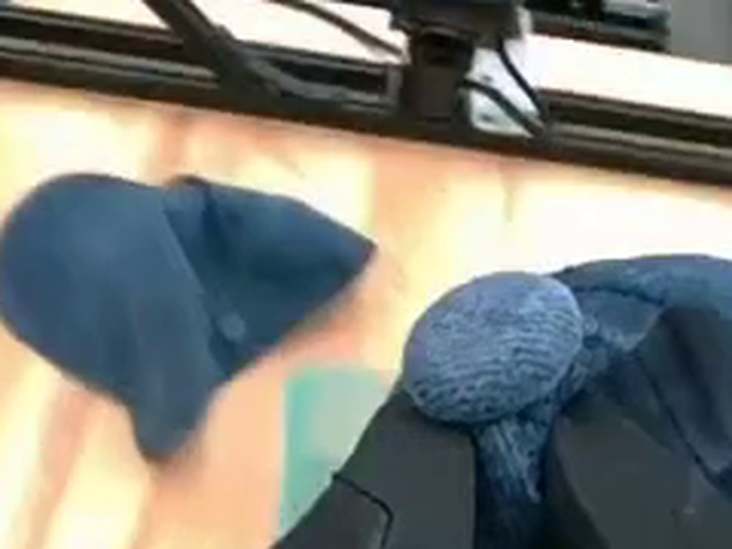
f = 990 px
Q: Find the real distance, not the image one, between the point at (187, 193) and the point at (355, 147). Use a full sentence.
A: The point at (355, 147) lies at a distance from the point at (187, 193) of about 22.1 centimetres.
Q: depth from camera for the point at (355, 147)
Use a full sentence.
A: The point at (355, 147) has a depth from the camera of 75.0 centimetres.
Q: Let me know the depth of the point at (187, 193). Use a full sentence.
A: The depth of the point at (187, 193) is 55.6 centimetres.
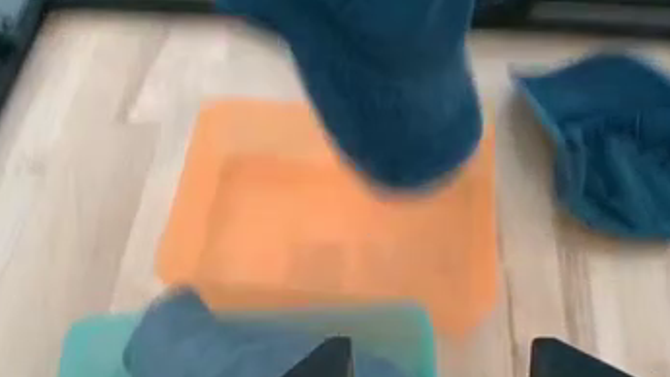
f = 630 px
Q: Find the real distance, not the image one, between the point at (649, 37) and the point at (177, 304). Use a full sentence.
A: The point at (177, 304) lies at a distance from the point at (649, 37) of about 60.5 centimetres.
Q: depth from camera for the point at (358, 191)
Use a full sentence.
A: The point at (358, 191) has a depth from the camera of 58.7 centimetres.
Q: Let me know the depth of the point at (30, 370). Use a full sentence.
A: The depth of the point at (30, 370) is 49.0 centimetres.
